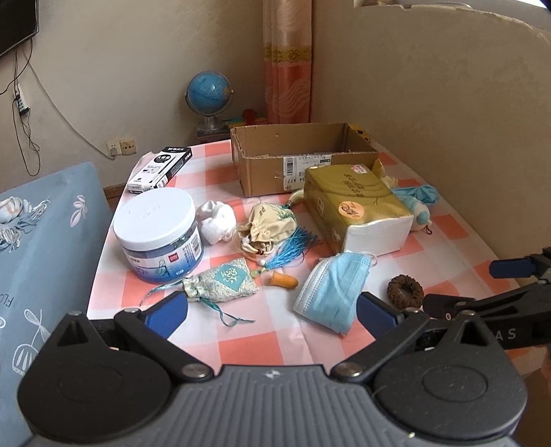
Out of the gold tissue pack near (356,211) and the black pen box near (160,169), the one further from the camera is the black pen box.
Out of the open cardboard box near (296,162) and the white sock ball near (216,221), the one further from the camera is the open cardboard box.
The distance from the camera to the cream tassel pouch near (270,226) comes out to 308 millimetres.
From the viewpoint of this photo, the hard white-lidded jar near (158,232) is 243 millimetres away.
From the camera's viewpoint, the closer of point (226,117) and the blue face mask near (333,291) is the blue face mask near (333,291).
